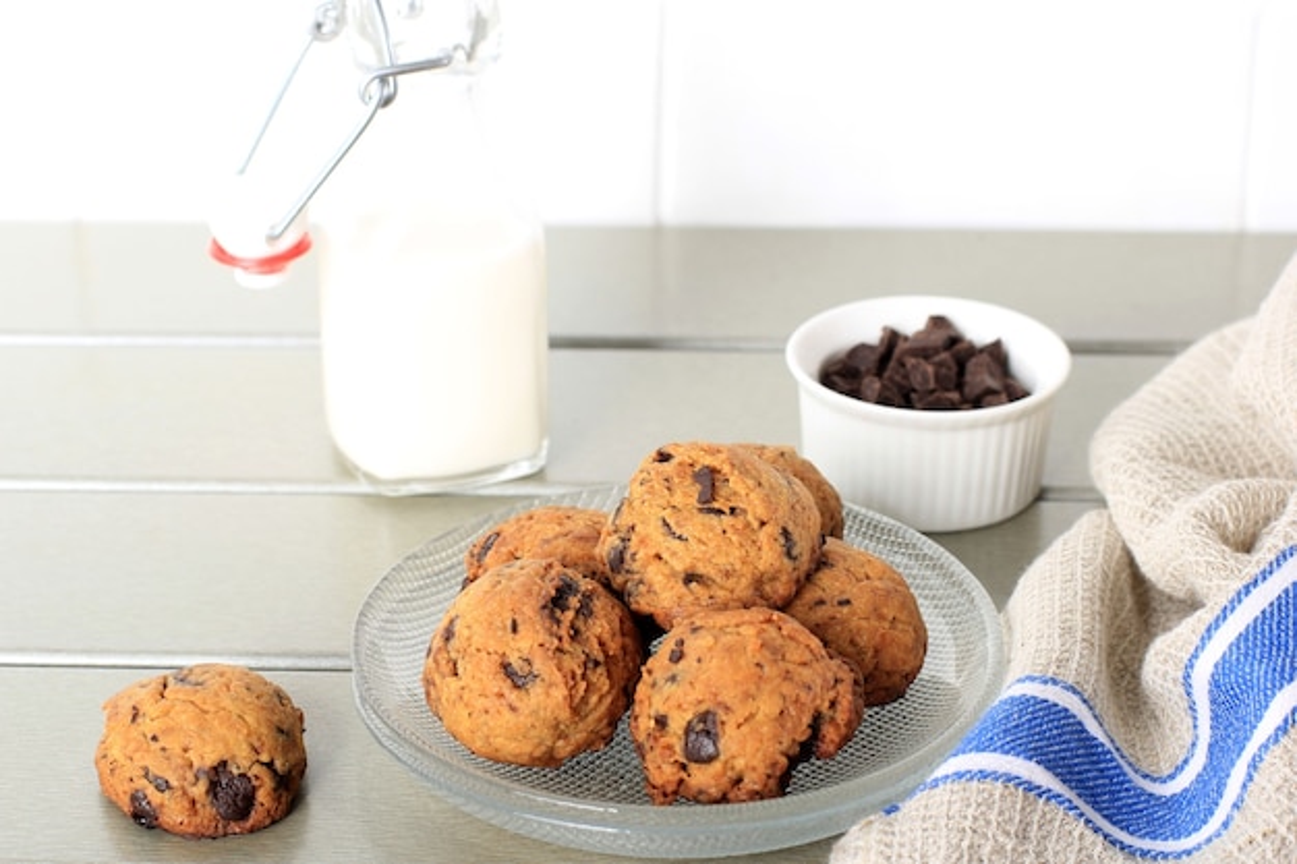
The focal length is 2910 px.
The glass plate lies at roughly 77.9 cm from the camera.
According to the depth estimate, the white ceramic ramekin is 94.2 cm from the camera.
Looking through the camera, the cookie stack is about 76.6 cm away.
